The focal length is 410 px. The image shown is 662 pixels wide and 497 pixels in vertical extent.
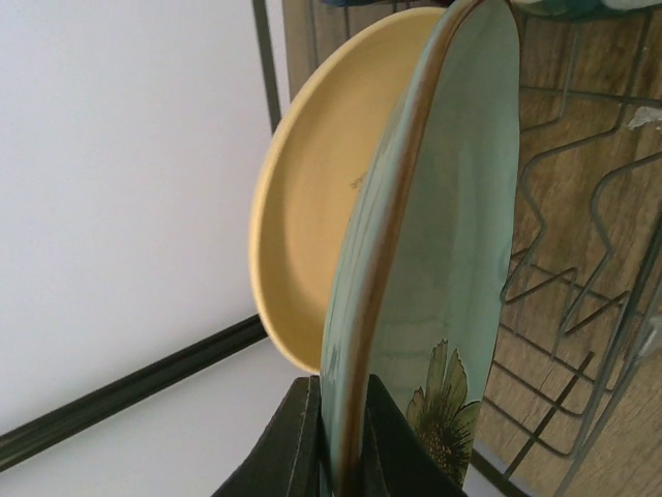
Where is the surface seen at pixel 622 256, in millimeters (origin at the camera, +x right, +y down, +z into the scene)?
(170, 2, 237)

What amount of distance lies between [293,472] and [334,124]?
157 millimetres

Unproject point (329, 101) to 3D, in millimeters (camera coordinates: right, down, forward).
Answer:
(-2, -64, 174)

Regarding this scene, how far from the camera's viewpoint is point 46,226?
0.405 m

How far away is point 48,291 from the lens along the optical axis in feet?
1.431

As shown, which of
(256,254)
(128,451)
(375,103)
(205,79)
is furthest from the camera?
(128,451)

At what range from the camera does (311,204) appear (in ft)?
0.658

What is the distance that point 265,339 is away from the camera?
2.093 feet

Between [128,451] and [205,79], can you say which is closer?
[205,79]

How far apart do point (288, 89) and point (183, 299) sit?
305mm

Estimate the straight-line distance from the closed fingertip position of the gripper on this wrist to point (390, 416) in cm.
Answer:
2.4

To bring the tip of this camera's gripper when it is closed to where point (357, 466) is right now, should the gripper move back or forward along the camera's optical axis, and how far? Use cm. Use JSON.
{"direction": "back", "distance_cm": 2.5}

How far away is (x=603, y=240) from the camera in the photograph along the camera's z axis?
0.783ft

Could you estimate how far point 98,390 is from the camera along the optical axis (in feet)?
1.745

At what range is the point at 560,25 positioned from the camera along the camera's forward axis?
8.62 inches

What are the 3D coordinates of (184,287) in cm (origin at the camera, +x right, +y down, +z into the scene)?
(-20.1, 4.7, 53.9)

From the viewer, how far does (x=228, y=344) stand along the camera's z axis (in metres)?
0.601

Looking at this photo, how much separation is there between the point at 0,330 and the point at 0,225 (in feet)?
0.407

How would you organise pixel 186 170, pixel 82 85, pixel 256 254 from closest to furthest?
1. pixel 256 254
2. pixel 82 85
3. pixel 186 170

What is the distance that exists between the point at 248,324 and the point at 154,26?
409 millimetres

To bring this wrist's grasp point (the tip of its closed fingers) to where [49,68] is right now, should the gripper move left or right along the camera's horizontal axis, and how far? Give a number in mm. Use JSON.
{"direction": "left", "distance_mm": 249}

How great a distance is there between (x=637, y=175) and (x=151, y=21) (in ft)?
1.344

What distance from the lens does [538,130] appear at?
251 mm

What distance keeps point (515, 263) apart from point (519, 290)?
0.073ft

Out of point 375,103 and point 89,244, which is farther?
point 89,244

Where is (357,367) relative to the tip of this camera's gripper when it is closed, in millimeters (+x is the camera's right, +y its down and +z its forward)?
(3, -14, -23)

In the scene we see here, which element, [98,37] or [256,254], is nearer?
[256,254]
